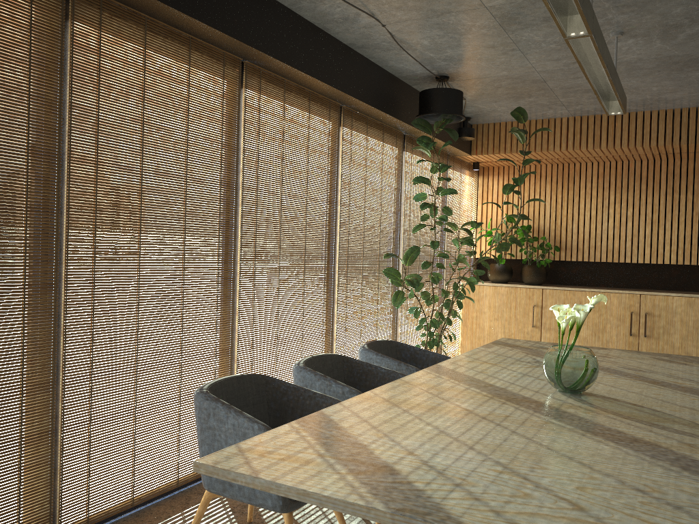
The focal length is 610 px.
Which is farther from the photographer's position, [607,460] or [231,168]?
[231,168]

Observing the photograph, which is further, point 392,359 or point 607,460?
point 392,359

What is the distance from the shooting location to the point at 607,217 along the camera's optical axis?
8.65 m

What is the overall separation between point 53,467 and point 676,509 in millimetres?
2986

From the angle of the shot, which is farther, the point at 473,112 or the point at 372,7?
the point at 473,112

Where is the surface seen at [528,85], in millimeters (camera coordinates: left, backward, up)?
(-1899, -6441, 1878)

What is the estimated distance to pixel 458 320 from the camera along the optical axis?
29.4 ft

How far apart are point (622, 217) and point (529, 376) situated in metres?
5.68

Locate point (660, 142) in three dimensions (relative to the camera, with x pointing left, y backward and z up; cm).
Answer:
(-374, -728, 143)

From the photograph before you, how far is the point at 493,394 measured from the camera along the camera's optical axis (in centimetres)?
323

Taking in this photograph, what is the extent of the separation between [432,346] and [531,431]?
459 centimetres

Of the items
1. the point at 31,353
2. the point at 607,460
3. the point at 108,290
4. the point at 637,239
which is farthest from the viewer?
the point at 637,239

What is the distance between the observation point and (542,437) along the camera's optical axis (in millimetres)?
2477

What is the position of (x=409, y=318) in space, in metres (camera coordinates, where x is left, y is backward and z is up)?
(-0.74, -7.40, -0.69)

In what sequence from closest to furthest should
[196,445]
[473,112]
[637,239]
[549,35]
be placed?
[196,445] → [549,35] → [473,112] → [637,239]

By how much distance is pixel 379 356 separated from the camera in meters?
4.58

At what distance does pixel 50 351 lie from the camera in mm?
3230

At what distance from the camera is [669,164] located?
27.0ft

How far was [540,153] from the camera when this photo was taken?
317 inches

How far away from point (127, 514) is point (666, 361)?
3877mm

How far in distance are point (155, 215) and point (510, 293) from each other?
6061mm

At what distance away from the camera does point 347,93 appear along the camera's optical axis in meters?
5.40

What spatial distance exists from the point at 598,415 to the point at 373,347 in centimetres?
223
